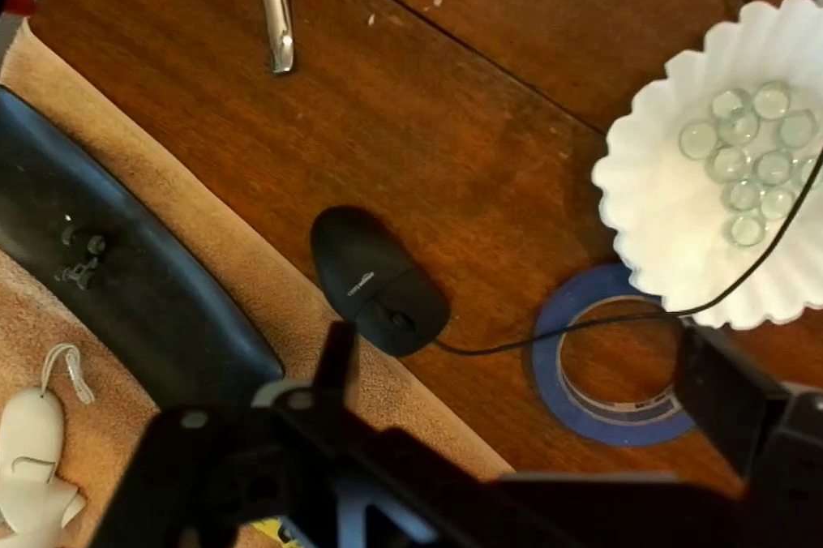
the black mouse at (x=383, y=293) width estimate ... 2 in
